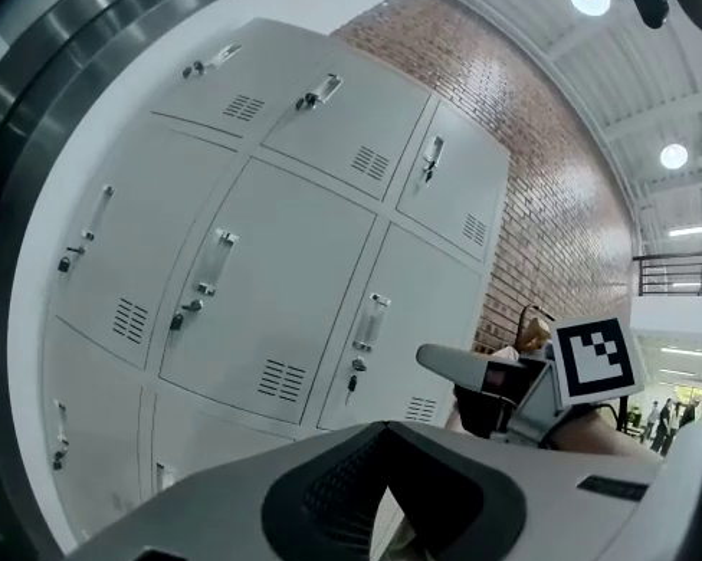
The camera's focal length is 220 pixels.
When pixel (587, 360) and pixel (383, 225) are compared by camera distance, the farther is pixel (383, 225).
The Euclidean distance from pixel (383, 225) to pixel (383, 361) measures 265mm.
Measured point to point, pixel (216, 291) and pixel (479, 170) are 672mm apart.
From the lens, pixel (318, 430) is about 343mm away.
Looking through the camera, pixel (479, 170) is about 509mm away.
Measured in 3D, the distance from pixel (538, 367) to pixel (587, 360) is 37mm.
